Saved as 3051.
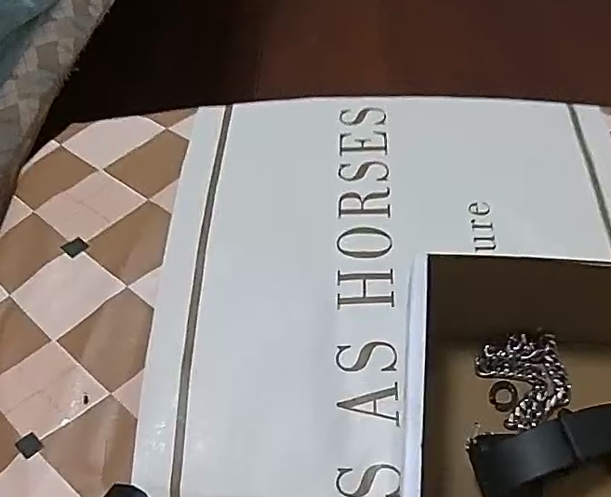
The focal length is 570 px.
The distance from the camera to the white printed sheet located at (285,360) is 0.269 m.
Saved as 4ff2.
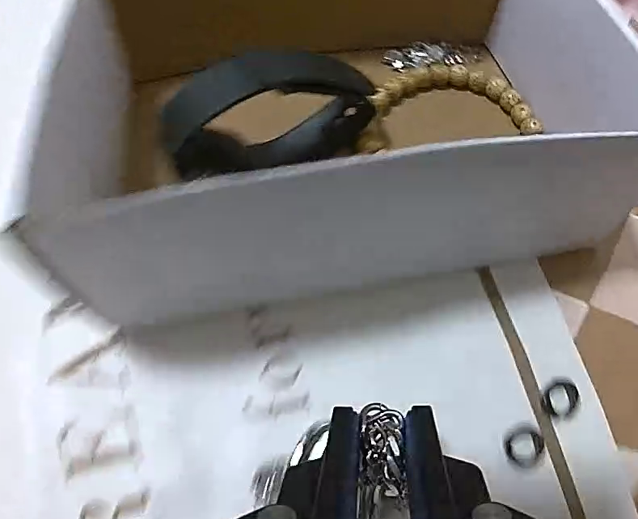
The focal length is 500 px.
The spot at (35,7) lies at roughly 0.245 m from the camera.
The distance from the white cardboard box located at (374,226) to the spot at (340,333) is 0.049 m.
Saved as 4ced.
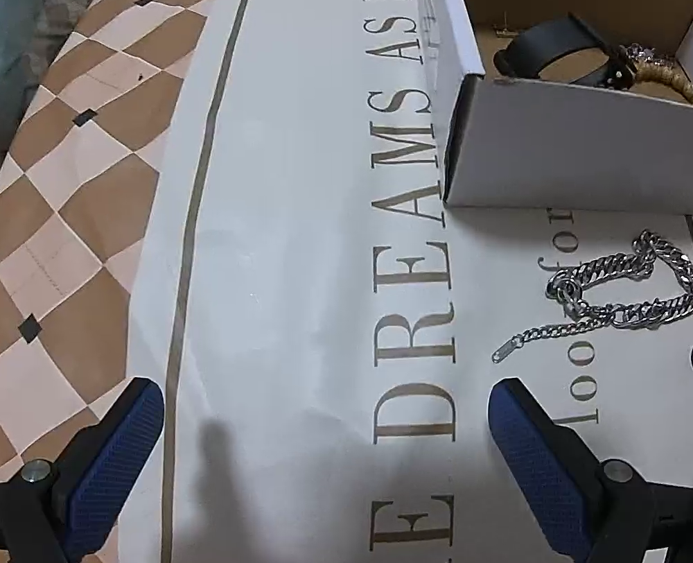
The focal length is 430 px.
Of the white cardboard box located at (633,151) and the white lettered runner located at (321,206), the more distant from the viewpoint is the white lettered runner.
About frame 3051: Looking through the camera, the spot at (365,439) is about 0.242 m away.
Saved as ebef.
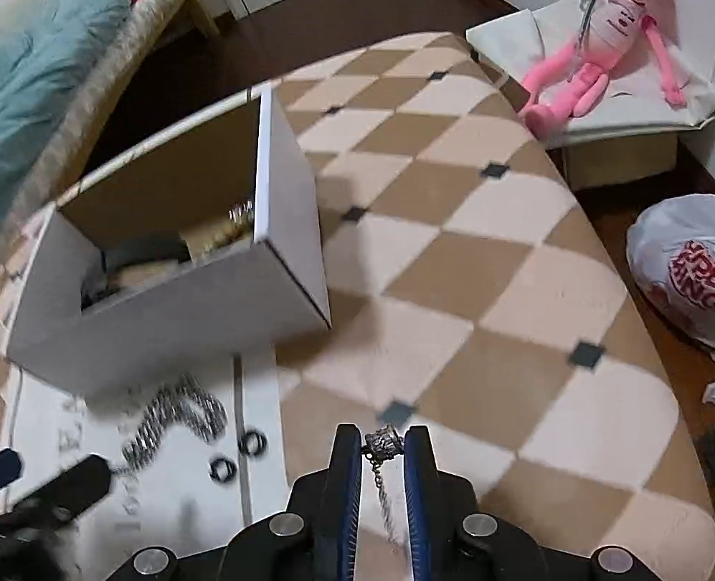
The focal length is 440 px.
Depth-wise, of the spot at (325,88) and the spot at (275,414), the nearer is the spot at (275,414).
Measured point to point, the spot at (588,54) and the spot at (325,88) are 0.549 m apart.
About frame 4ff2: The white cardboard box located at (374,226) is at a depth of 0.118 m.
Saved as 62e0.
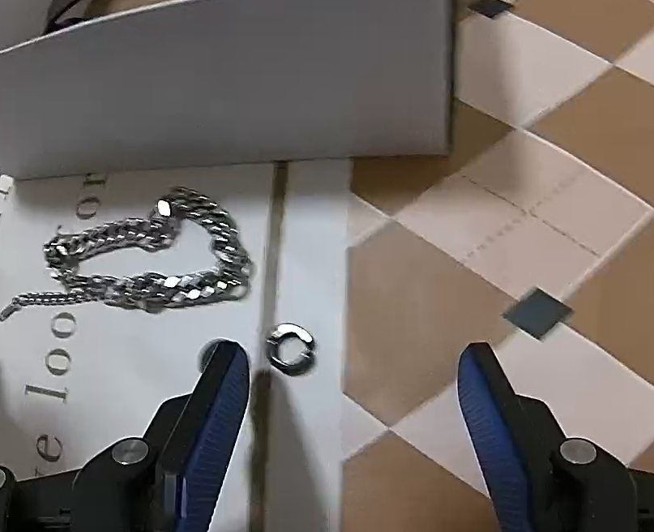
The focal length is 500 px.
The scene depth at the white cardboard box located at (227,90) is 0.126 m.
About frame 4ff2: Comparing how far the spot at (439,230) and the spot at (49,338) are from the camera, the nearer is the spot at (439,230).
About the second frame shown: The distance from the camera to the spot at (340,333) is 0.155 m.
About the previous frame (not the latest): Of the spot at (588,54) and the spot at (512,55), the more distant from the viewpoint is the spot at (512,55).
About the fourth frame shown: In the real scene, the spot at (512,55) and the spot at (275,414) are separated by 0.807 m, point to point.
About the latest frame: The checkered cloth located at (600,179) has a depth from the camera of 0.136 m.
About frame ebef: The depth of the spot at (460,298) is 0.200 m.
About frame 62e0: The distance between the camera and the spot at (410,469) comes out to 0.121 m.
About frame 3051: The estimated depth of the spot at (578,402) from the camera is 0.236 m.
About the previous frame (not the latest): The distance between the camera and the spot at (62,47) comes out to 0.717 m.
